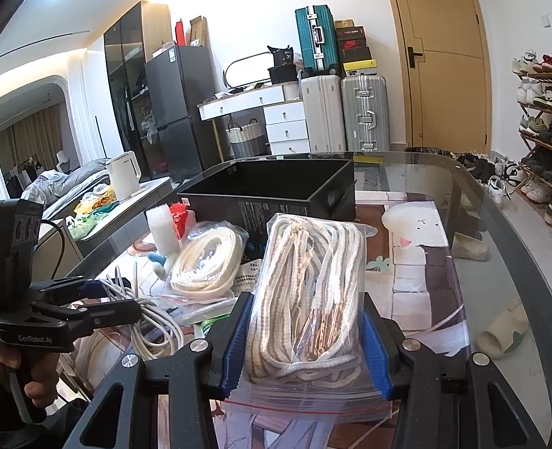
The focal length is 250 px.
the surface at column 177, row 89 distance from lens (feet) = 6.5
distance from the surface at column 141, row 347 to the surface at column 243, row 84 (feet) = 8.4
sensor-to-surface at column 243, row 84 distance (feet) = 7.2
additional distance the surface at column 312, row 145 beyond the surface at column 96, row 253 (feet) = 5.1
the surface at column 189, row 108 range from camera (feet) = 6.8
